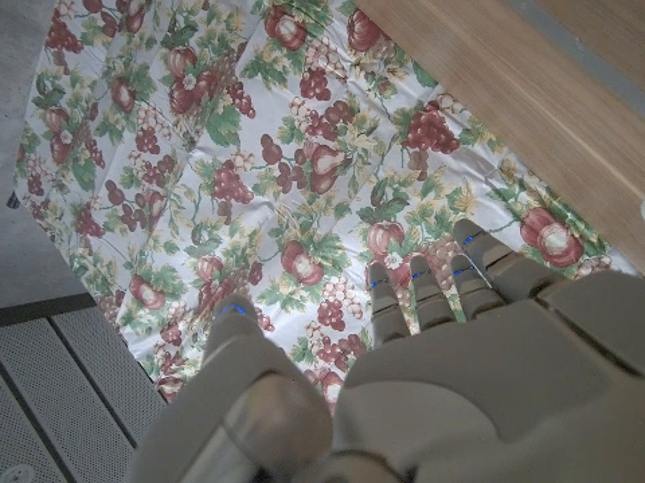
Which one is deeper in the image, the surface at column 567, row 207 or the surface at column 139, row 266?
The surface at column 139, row 266

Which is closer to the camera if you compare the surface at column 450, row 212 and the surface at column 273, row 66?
The surface at column 450, row 212

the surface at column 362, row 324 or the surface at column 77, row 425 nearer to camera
The surface at column 362, row 324

